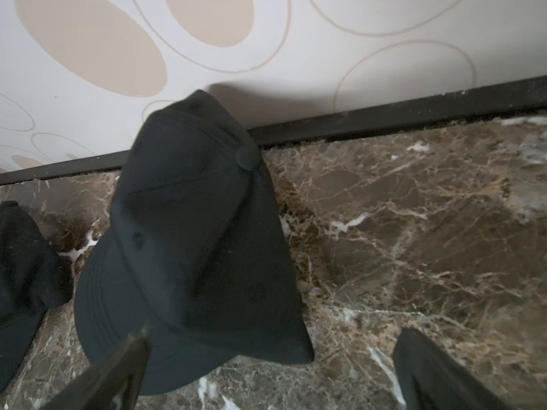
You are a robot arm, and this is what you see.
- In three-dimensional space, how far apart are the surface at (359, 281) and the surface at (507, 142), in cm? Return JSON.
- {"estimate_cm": 12.0}
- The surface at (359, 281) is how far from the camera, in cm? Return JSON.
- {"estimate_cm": 16.9}
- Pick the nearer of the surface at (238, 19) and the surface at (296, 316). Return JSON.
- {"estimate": "surface at (296, 316)"}
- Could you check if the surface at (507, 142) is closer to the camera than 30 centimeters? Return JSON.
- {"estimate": true}
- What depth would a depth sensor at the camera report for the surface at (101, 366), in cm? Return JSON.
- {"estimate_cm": 7.5}
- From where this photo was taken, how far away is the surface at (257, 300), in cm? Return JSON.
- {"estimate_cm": 12.2}
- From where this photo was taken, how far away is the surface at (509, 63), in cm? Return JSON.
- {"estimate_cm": 17.0}
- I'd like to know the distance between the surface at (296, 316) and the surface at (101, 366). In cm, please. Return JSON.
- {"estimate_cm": 7.5}
